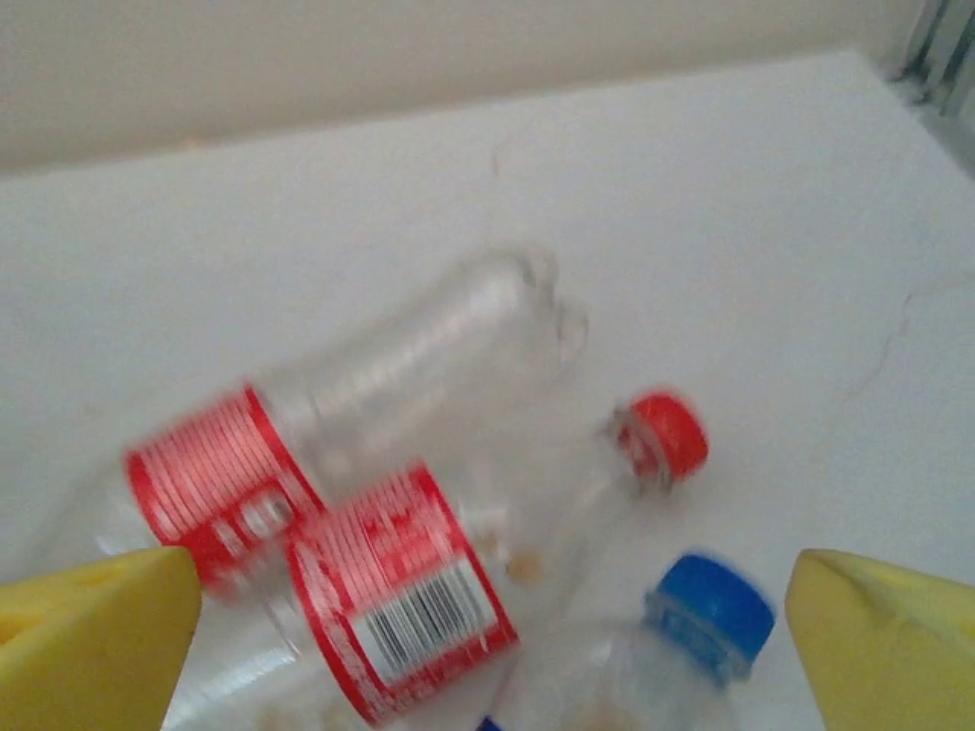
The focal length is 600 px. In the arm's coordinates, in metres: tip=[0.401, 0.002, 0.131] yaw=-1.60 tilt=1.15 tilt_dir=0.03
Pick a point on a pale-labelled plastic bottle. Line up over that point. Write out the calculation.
Pale-labelled plastic bottle: at (282, 448)
Where the gripper would land: (540, 709)
Gap right in the picture ≈ -0.075 m
Gap up in the picture ≈ 0.065 m
Picture right, in the arm's axes = (cos(yaw), sin(yaw)) = (cos(-1.60), sin(-1.60)) = (-0.029, -1.000)
Picture up, in the arm's axes = (-sin(yaw), cos(yaw)) = (1.000, -0.029)
Move = gap right × picture right + gap up × picture up = -0.075 × (-0.029, -1.000) + 0.065 × (1.000, -0.029) = (0.067, 0.073) m
New position = tip + move = (0.401, 0.002) + (0.067, 0.073) = (0.468, 0.075) m
Length of the move = √(0.067² + 0.073²) = 0.099 m
Lined up already (within 0.02 m)? 0.099 ≥ 0.02, so no
